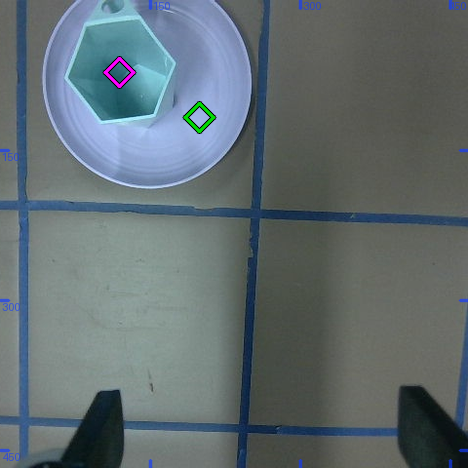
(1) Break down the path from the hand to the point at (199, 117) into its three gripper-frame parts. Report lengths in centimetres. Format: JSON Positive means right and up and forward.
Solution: {"right_cm": -3.8, "up_cm": 14.2, "forward_cm": 31.4}
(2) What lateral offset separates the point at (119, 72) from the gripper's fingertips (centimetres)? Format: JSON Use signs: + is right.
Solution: {"right_cm": -11.5}
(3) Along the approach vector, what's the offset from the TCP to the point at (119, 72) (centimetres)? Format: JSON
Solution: {"result_cm": 30.4}
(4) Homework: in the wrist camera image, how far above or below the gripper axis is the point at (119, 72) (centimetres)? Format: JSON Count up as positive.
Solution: {"up_cm": 18.4}
